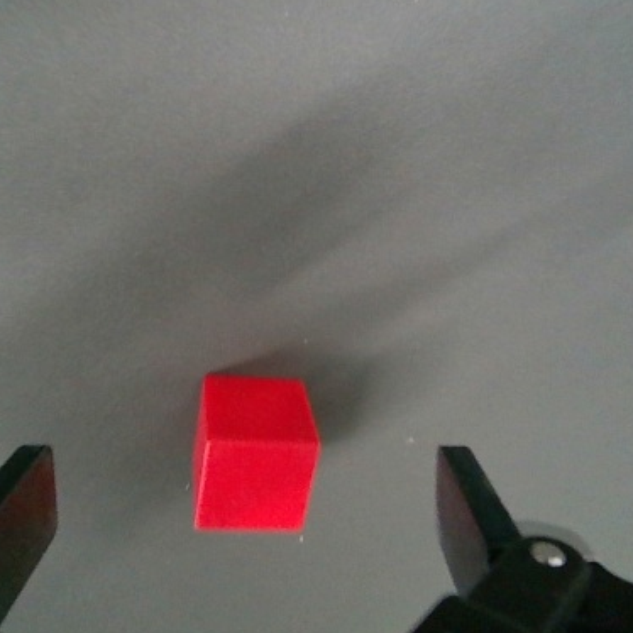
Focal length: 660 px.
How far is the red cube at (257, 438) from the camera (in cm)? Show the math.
Physical size ≈ 4.8 cm
Edge pixels: (255, 530), (259, 378)
Apparent size = sqrt((259 - 255)^2 + (530 - 378)^2) = 152 px
Distance from the camera = focal length * physical size / apparent size = 660 * 4.8 / 152 = 20.8 cm
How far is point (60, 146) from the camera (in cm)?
19.0
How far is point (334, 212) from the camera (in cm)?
20.9
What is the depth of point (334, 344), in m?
0.227
